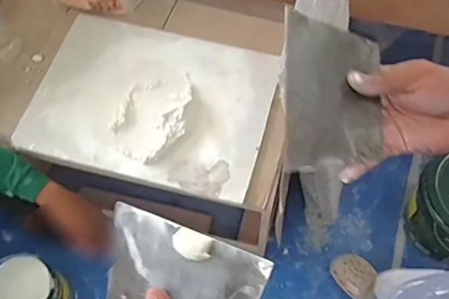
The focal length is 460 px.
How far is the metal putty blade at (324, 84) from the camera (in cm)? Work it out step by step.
Edges: (291, 7), (297, 172)
Physical span ≈ 14.7 cm
Span in the image = sqrt((297 - 291)^2 + (172 - 7)^2) = 165 px
Distance from the camera = focal length * physical span / span in the image = 460 * 14.7 / 165 = 41.0 cm
